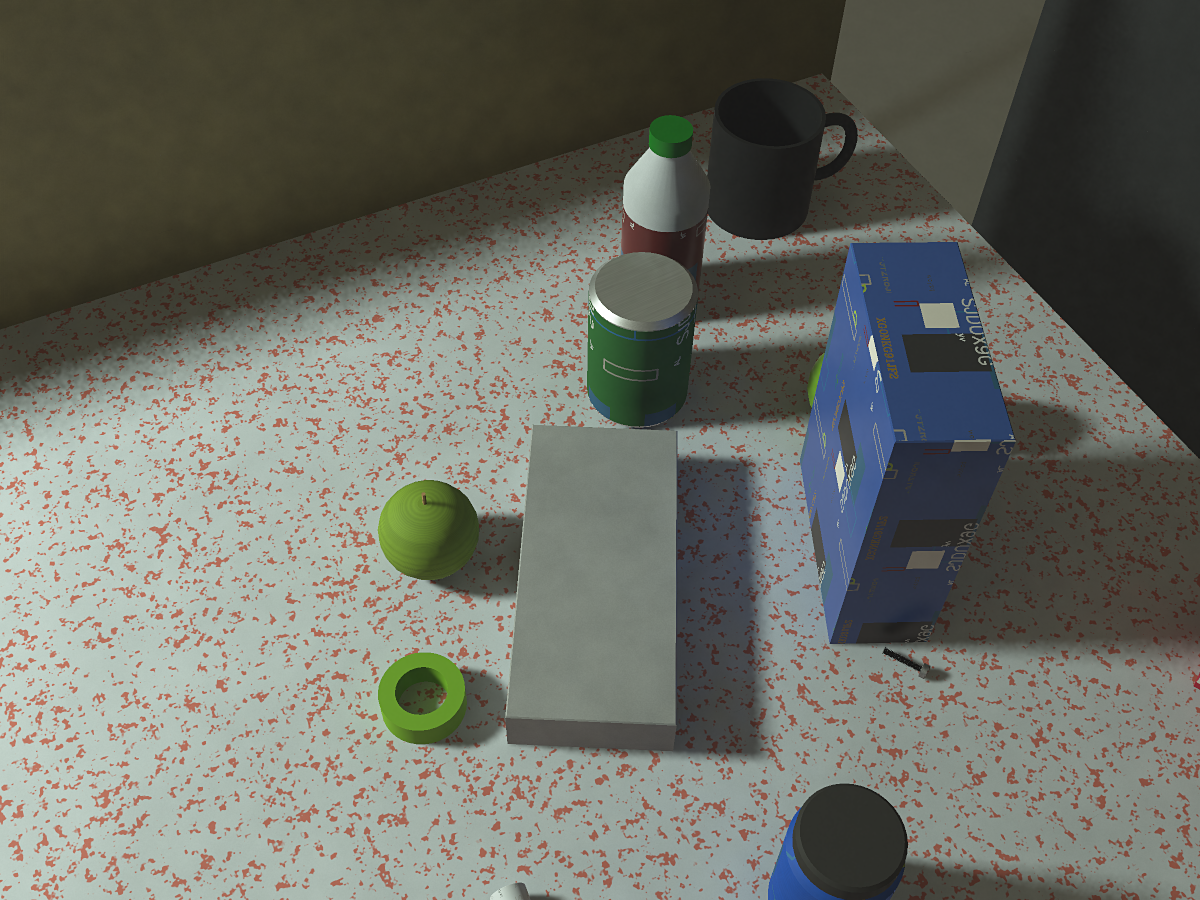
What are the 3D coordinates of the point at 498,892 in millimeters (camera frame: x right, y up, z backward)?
(-56, -243, -712)

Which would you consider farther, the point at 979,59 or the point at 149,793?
the point at 979,59

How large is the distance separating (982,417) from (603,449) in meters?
0.284

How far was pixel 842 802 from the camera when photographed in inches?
26.05

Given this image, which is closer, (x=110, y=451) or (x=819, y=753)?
(x=819, y=753)

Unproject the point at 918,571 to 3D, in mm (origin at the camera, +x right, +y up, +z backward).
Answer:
(188, -72, -766)

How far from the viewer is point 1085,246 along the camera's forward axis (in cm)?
136.4

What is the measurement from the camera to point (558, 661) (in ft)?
2.562

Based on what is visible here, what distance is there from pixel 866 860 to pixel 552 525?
29.9 cm

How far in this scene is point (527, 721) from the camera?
0.761 meters

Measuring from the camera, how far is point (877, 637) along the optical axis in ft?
2.716

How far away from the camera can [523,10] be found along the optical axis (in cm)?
99.5

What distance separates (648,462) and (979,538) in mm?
233

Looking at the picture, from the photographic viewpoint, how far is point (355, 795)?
30.13 inches

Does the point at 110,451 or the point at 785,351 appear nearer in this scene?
the point at 110,451

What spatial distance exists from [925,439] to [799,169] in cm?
40.6

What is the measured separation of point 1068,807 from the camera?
76.9cm
